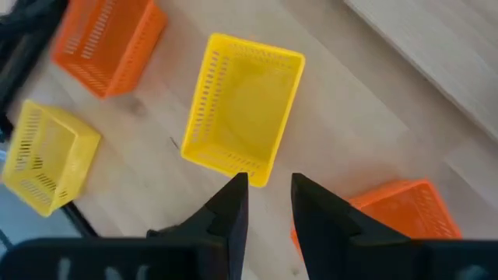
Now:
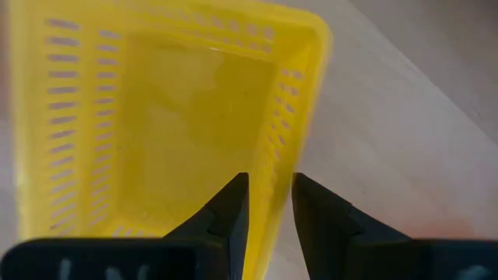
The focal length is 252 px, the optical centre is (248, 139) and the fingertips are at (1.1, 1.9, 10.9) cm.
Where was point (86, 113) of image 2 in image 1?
[210, 95]
